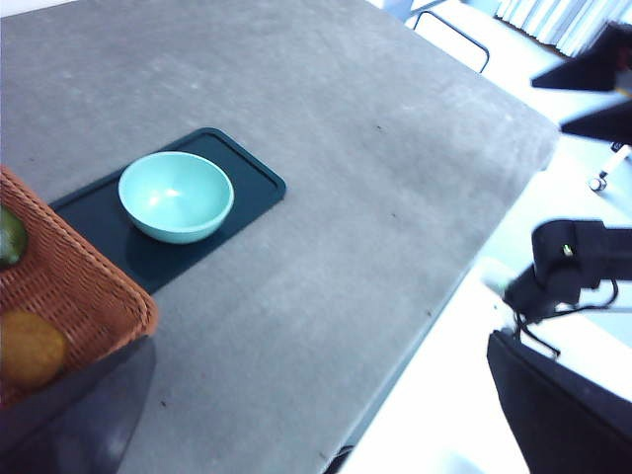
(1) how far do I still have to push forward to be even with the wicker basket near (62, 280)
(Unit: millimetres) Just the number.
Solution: 298
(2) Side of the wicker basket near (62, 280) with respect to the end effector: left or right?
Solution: left
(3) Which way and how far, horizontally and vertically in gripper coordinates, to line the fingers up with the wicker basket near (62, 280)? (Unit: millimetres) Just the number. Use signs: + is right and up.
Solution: (-260, -126)
